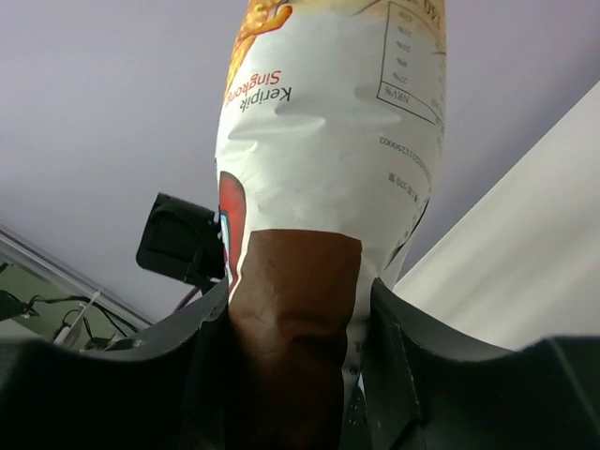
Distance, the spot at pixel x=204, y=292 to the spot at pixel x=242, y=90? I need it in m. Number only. 0.228
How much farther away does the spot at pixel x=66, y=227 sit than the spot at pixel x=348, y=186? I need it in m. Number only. 0.503
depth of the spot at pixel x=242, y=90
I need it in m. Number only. 0.118
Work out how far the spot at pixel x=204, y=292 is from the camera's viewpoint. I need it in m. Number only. 0.313
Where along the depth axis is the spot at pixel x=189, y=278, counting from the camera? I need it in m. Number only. 0.310
